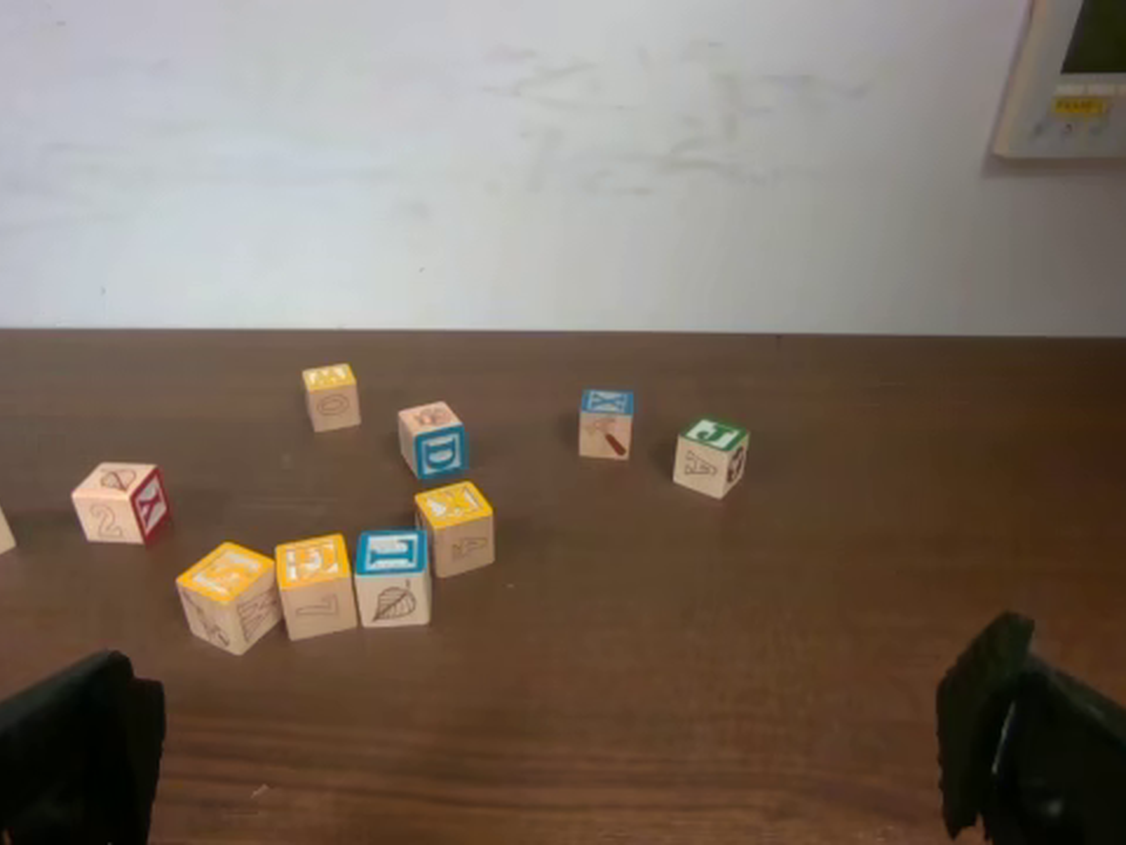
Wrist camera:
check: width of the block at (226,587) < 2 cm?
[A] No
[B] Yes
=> A
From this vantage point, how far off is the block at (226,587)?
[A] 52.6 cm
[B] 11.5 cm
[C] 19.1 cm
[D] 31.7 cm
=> D
